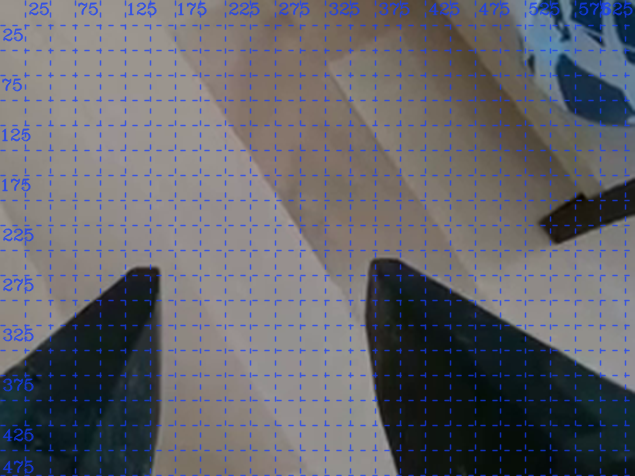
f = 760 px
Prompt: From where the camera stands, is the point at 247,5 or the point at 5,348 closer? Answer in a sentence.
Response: It's the point at 5,348.

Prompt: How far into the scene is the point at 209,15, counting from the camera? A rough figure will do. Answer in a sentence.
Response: I'd say 31 cm.

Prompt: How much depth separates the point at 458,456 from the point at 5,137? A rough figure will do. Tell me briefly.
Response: By about 20 cm.

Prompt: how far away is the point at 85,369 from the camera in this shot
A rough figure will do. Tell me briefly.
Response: Roughly 7 cm from the viewpoint.

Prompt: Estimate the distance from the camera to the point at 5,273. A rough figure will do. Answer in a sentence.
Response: That's 27 cm.

